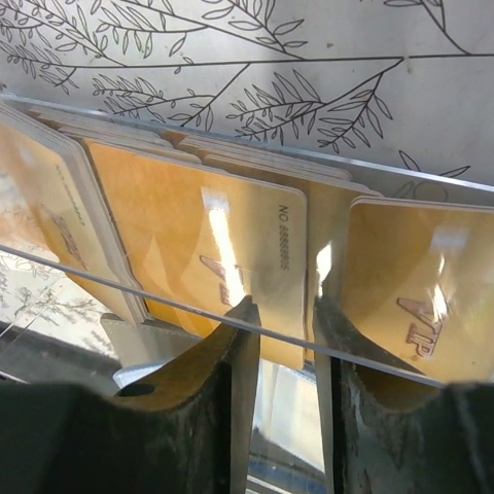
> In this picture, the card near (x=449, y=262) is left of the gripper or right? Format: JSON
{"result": "right"}
